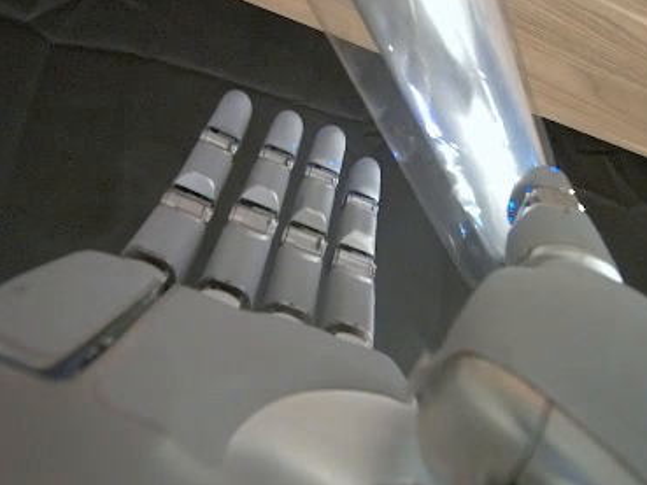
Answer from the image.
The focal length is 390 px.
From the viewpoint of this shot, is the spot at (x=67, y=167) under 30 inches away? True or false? True
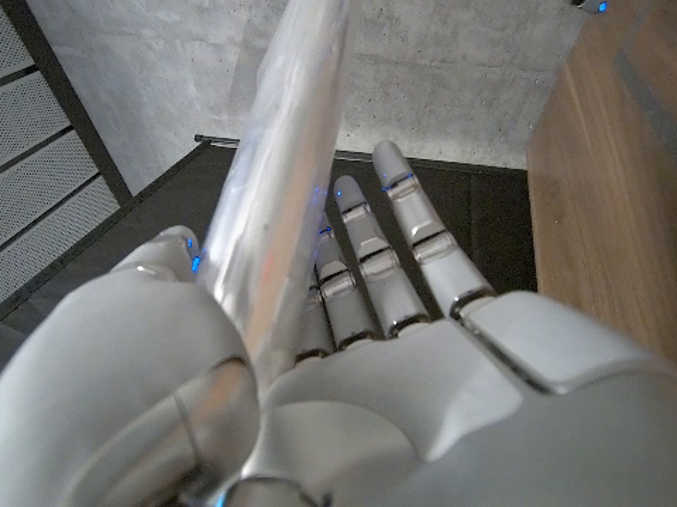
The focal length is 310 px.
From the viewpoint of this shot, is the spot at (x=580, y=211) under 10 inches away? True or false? False
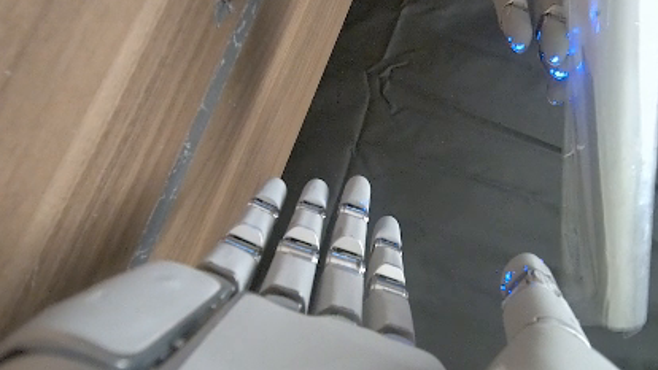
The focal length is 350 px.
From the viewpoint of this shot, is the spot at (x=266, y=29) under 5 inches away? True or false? False
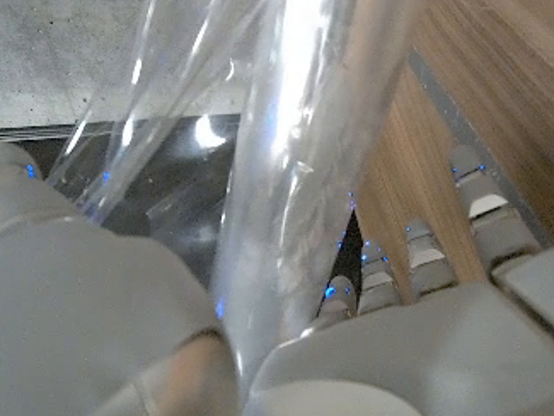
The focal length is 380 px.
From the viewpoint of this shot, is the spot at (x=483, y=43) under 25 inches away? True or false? True
